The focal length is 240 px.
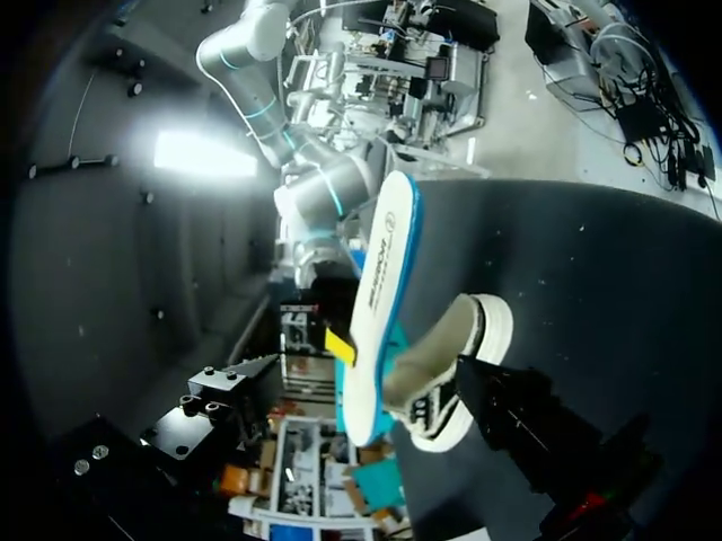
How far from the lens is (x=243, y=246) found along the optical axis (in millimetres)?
4195

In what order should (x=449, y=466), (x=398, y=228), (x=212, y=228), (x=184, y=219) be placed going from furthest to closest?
(x=212, y=228) → (x=184, y=219) → (x=449, y=466) → (x=398, y=228)

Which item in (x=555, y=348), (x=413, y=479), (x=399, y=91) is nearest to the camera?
(x=555, y=348)

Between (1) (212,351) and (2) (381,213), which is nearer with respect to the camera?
(2) (381,213)

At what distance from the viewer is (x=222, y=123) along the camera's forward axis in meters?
2.487

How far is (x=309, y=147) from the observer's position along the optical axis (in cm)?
49.5

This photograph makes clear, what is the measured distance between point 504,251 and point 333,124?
226.0 cm

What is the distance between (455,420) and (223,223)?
4.143 m

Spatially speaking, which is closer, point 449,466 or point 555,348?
point 555,348

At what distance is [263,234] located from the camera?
4.933m

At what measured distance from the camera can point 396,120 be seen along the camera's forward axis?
2835 millimetres

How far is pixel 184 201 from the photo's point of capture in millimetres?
2295

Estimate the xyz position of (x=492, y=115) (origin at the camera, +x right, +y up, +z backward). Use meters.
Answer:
(0.871, 1.127, -1.209)

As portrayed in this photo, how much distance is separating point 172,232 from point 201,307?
4.152 feet

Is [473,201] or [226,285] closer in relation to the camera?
[473,201]

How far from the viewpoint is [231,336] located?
133.71 inches

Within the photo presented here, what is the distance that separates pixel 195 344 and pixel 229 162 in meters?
2.589

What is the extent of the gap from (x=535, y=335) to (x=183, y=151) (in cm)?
251.5

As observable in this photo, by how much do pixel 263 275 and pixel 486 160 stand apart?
4.817m

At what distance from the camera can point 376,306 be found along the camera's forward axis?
0.161m

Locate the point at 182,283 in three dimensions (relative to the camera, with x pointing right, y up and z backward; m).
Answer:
(-2.474, -0.083, -2.488)

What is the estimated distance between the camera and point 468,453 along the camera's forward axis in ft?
0.780

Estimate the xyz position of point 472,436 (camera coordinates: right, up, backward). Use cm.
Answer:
(14.0, -21.4, -24.4)
